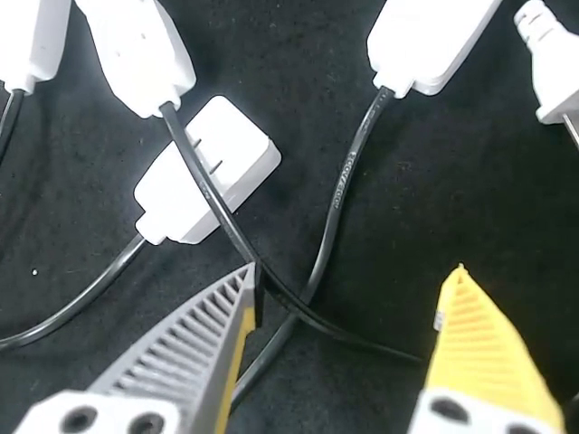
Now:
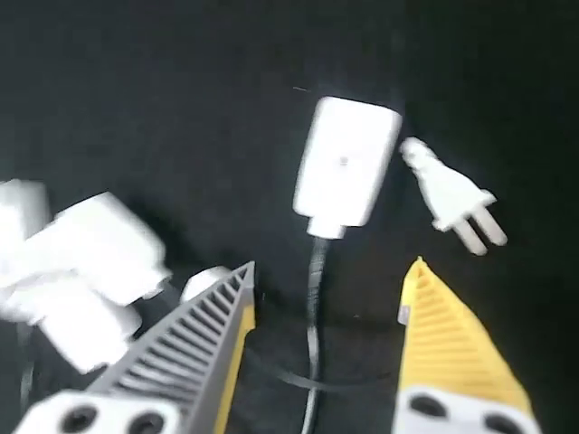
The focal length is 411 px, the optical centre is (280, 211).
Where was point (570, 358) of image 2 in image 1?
out of view
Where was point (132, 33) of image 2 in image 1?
out of view
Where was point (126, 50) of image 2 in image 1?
out of view
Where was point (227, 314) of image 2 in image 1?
on the gripper
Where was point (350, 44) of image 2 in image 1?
out of view
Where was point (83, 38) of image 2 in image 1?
out of view
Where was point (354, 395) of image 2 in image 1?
[360, 313]
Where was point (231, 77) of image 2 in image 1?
out of view
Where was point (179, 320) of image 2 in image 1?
on the gripper
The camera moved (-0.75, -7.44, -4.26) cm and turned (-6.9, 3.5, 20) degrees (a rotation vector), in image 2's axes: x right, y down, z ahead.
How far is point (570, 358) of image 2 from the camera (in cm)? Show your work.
In image 1: out of view, so can't triangulate
Estimated depth ≈ 16.4 cm
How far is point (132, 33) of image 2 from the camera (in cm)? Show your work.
In image 1: out of view, so can't triangulate
Estimated depth ≈ 21.0 cm
